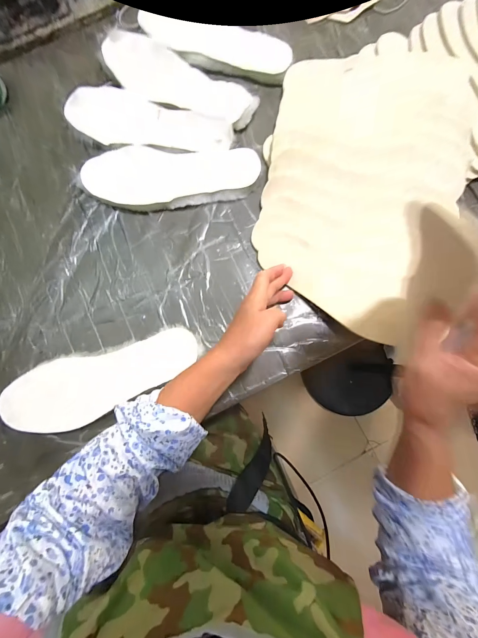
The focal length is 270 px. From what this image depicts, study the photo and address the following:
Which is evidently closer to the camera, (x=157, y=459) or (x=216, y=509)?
(x=157, y=459)

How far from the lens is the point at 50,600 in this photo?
0.192 m

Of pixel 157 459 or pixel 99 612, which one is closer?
pixel 99 612

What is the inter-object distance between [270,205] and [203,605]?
0.408 metres

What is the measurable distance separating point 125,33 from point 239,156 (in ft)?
0.887

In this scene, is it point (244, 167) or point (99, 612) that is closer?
point (99, 612)

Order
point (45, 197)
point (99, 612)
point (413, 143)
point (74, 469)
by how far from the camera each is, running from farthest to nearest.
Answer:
point (45, 197) → point (413, 143) → point (74, 469) → point (99, 612)

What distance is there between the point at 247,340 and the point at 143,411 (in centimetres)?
11.9

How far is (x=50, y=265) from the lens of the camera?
395 millimetres

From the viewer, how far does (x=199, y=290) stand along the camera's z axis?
0.387 m

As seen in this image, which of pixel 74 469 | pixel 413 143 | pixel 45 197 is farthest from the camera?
pixel 45 197

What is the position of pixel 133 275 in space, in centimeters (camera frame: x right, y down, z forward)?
(-15.2, -6.3, 39.2)

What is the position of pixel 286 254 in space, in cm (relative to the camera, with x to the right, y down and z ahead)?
(6.8, -9.3, 39.0)

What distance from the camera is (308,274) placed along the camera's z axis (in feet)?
1.272

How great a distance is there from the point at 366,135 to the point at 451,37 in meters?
0.230

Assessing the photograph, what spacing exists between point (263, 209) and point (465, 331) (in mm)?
283

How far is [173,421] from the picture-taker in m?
0.253

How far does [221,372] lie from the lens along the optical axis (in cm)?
27.4

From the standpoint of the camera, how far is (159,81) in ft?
1.355

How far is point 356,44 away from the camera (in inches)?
16.59

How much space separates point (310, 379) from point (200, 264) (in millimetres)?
865

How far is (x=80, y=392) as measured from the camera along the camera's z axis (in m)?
0.356

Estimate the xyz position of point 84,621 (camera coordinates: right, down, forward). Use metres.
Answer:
(-0.096, 0.188, 0.170)
